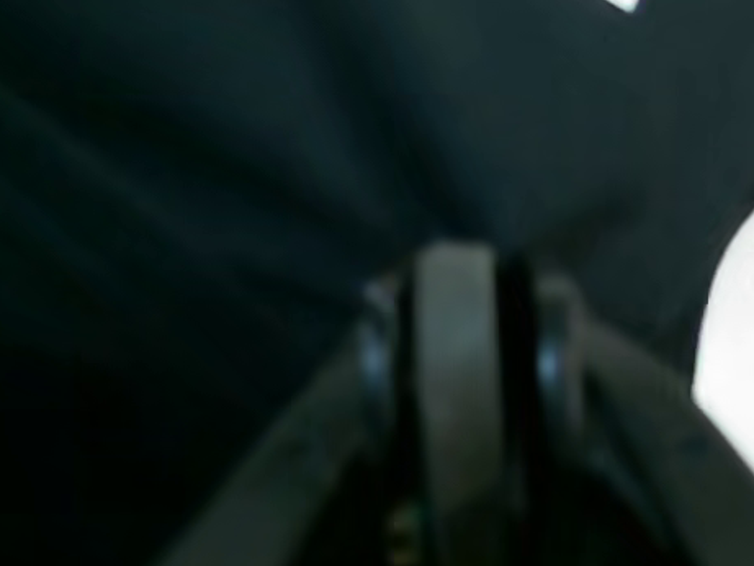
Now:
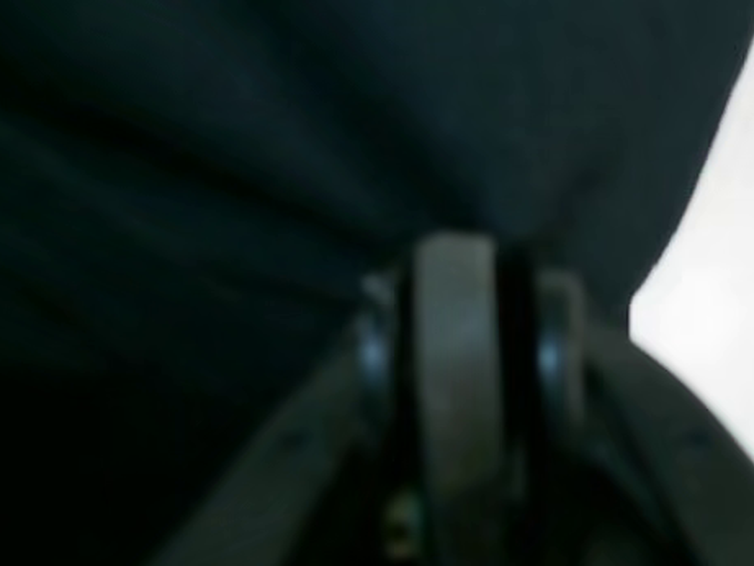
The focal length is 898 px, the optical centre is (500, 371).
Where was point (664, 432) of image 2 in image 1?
on the gripper
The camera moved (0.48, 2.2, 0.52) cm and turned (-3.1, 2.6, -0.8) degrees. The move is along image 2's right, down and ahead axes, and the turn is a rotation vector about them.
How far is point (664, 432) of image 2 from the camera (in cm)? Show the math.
In image 1: it moves with the camera, so can't triangulate
Depth ≈ 8.3 cm
